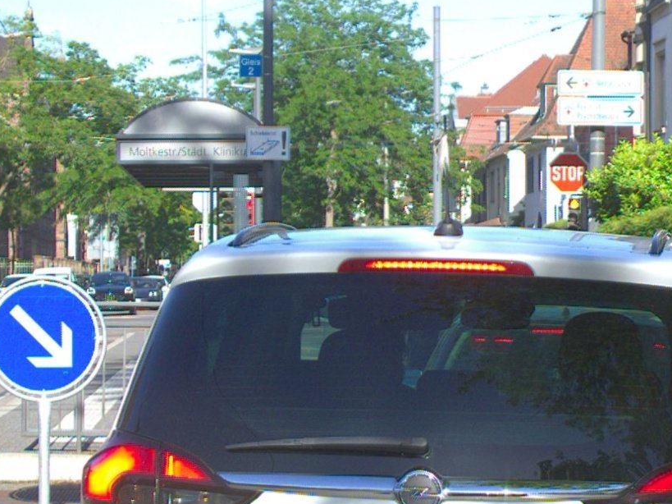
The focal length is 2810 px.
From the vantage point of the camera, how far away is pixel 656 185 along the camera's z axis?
56.6m

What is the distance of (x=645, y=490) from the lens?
6.29 metres

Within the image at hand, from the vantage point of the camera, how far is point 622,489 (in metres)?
6.19

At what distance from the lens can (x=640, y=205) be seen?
58909 millimetres

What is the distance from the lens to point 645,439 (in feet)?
20.7

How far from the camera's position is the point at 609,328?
6415 mm

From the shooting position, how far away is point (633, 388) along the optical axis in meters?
6.30
